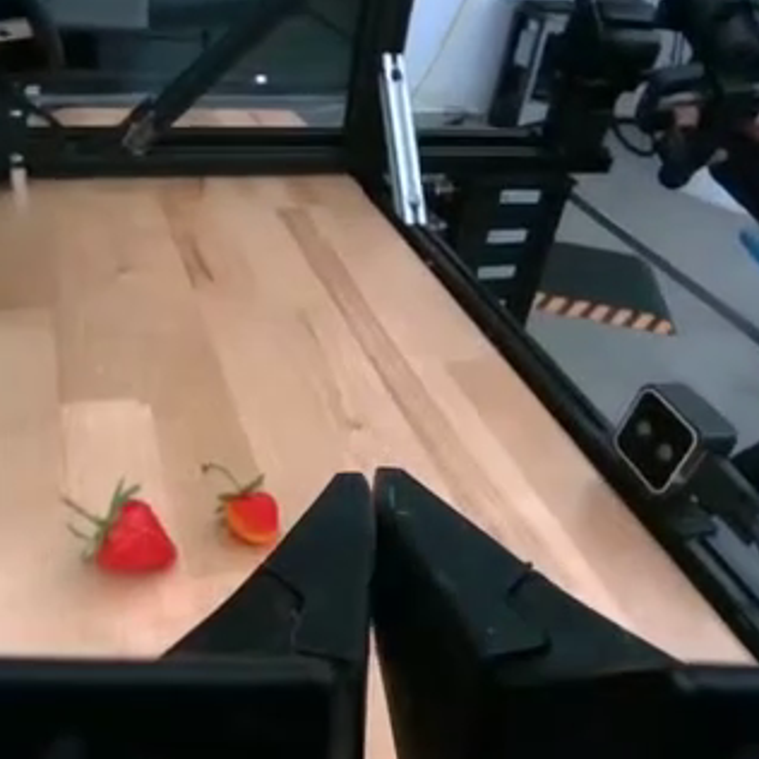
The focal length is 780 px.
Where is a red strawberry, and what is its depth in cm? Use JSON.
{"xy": [133, 548], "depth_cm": 32.8}
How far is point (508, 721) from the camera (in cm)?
5.3
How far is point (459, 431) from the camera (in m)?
0.45
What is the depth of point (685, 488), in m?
0.39
